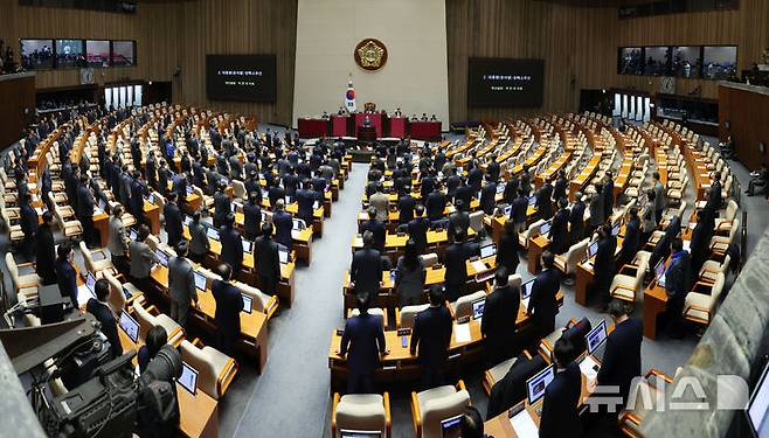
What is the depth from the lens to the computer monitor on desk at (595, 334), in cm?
639.5
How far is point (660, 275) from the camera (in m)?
8.625
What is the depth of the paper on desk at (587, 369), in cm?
610.5
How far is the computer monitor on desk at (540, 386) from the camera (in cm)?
541.4
